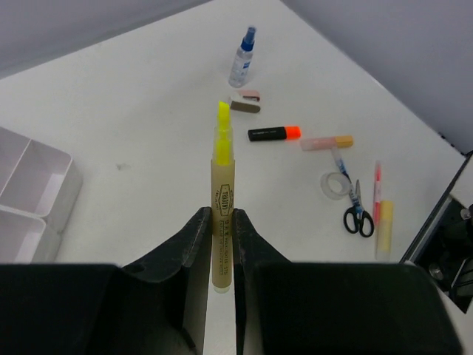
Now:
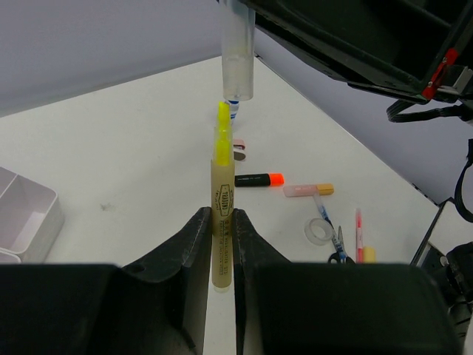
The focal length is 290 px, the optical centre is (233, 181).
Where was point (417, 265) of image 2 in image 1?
[435, 218]
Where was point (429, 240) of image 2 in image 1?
[451, 193]
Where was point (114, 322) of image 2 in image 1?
on the gripper
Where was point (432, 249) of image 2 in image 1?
[453, 202]
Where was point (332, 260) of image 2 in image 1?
[349, 215]
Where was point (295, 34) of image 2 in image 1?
moved
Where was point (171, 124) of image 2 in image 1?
[181, 76]
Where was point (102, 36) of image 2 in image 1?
out of view
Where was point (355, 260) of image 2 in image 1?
[372, 214]
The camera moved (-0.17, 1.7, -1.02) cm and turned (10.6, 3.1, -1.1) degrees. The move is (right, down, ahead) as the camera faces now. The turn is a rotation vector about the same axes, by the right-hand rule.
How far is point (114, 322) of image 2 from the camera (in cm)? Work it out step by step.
In image 1: it moves with the camera, so can't triangulate
Depth ≈ 3.7 cm
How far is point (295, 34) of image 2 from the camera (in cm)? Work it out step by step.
In image 1: it moved, so can't triangulate
Depth ≈ 10.4 cm
